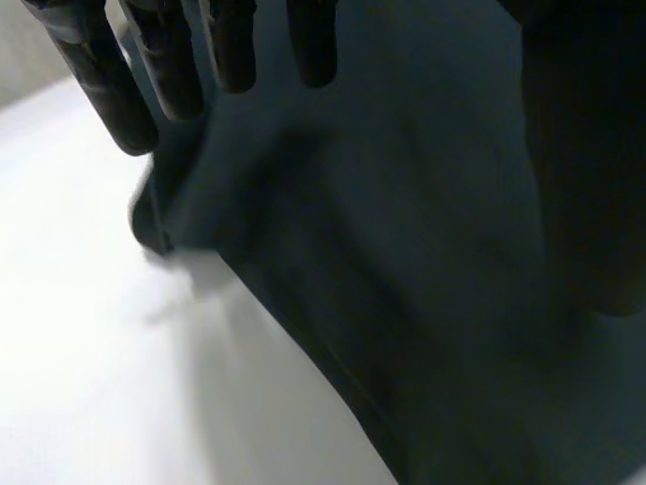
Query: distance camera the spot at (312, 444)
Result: roughly 18.9 cm
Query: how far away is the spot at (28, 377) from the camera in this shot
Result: roughly 26.7 cm
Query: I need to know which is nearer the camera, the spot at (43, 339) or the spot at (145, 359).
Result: the spot at (145, 359)
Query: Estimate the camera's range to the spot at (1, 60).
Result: roughly 65.6 cm
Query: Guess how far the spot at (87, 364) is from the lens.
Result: roughly 25.6 cm
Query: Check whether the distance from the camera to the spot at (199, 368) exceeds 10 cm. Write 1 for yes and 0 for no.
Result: 1
